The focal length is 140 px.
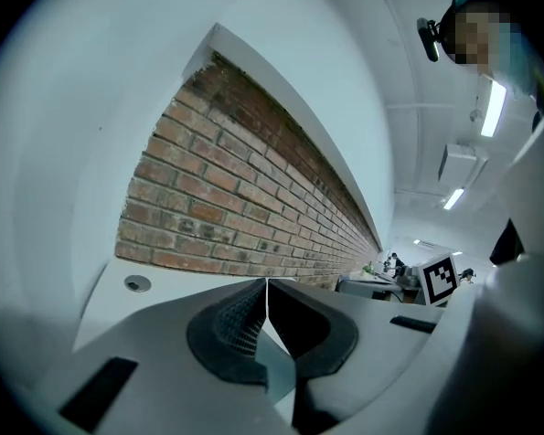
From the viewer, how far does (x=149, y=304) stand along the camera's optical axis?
0.670 feet

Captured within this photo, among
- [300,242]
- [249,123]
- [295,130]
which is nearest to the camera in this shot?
[249,123]

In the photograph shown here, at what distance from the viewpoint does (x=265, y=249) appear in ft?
2.01

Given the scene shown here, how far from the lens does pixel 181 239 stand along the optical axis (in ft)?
1.24

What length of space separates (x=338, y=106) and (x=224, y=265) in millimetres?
854

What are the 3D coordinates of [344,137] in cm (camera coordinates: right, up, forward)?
(35.5, 38.9, 58.1)

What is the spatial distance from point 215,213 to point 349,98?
898 mm

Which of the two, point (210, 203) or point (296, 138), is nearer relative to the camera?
point (210, 203)

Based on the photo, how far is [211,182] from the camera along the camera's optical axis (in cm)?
40.3

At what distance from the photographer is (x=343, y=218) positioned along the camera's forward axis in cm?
112.6

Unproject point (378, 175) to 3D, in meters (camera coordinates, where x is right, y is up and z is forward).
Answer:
(1.055, 0.418, 1.164)

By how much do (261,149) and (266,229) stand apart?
327mm

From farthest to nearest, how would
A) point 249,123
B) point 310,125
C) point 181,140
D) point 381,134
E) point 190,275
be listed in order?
point 381,134, point 310,125, point 249,123, point 190,275, point 181,140

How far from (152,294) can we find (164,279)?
0.255 feet

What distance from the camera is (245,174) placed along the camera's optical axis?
47.3 centimetres

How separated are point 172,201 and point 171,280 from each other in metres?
0.23

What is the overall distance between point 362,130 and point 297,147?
542 mm

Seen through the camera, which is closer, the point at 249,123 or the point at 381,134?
the point at 249,123

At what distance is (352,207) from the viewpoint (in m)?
1.22

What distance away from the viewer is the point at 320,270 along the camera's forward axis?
104.6cm

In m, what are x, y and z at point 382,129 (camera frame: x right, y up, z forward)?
(1.213, 0.953, 1.134)

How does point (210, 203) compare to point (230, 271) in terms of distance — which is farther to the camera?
point (230, 271)

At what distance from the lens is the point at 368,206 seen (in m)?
1.11
